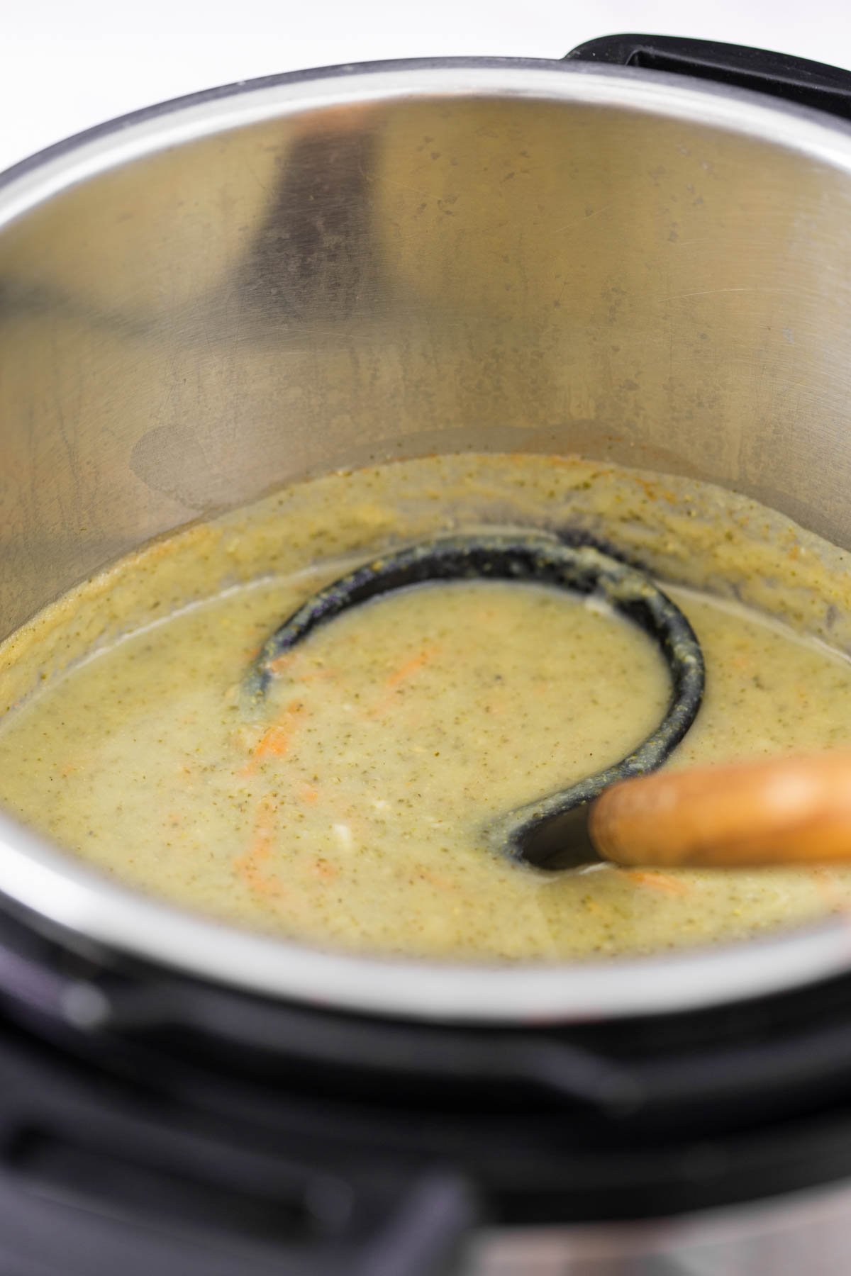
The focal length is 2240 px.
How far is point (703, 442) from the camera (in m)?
0.520
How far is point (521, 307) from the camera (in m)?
0.511
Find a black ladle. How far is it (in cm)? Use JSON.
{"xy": [547, 567], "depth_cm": 53.6}
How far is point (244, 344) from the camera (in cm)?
50.4
